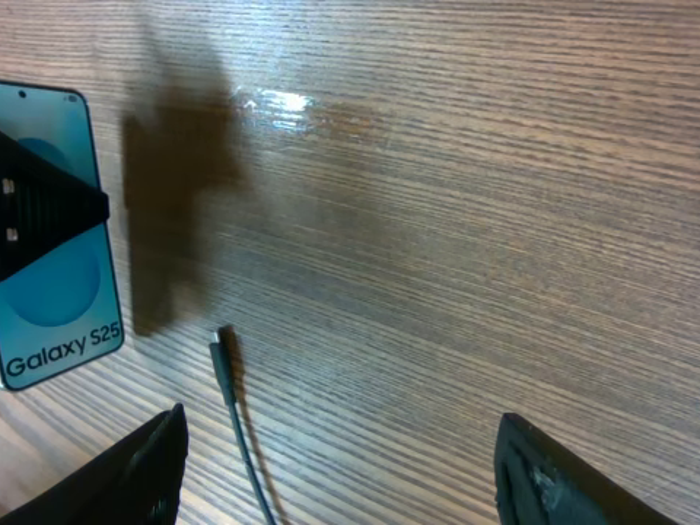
depth diff the spot at [95, 26] - the spot at [541, 57] (m)	0.09
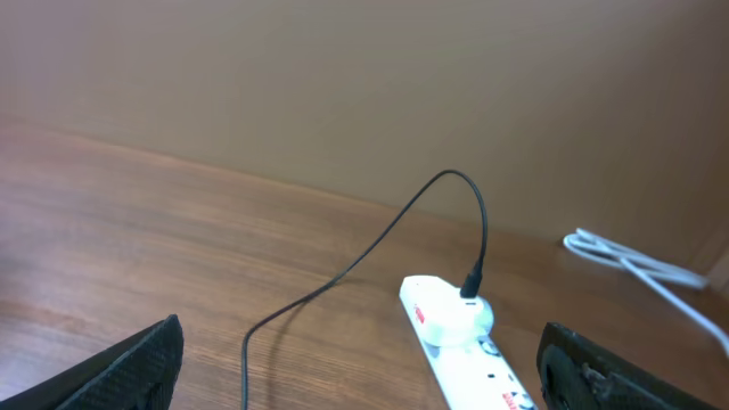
depth diff the spot at [654, 109] - the spot at [218, 388] (m)	0.24
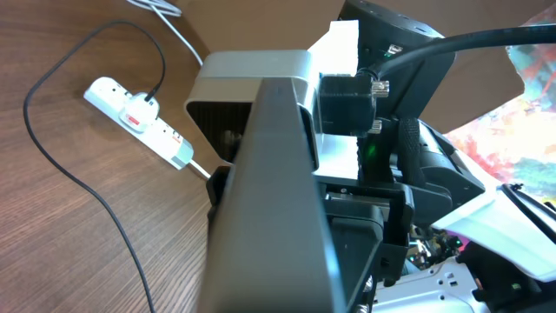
depth diff the spot at [175, 183] - the spot at [527, 253] (m)	0.26
